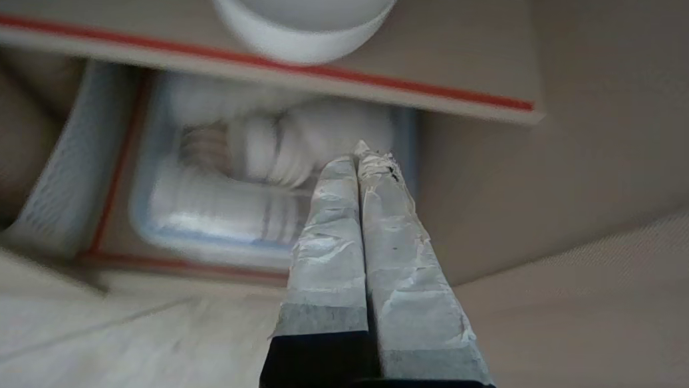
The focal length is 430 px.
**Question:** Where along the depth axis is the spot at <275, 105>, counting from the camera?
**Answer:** 53.2 centimetres

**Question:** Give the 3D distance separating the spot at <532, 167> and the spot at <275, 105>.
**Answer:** 32.3 centimetres

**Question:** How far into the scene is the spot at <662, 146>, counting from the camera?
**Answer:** 21.4 centimetres

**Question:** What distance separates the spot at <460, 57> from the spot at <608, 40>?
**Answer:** 9.6 centimetres

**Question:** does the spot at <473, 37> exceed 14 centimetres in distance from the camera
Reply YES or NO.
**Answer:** YES

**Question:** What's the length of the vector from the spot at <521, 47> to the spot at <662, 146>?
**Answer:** 15.7 centimetres

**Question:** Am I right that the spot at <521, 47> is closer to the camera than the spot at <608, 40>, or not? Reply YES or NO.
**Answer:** NO

